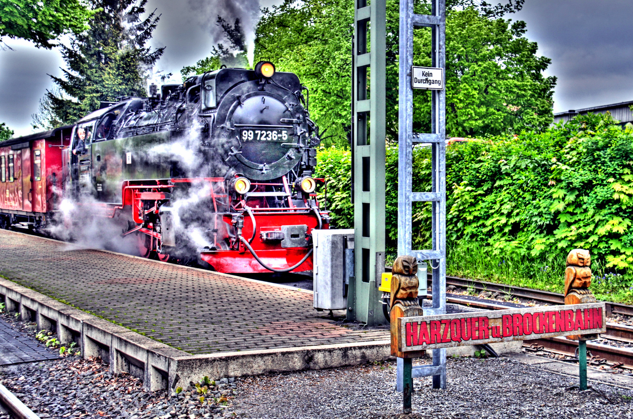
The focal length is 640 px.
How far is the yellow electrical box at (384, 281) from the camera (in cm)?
572.7
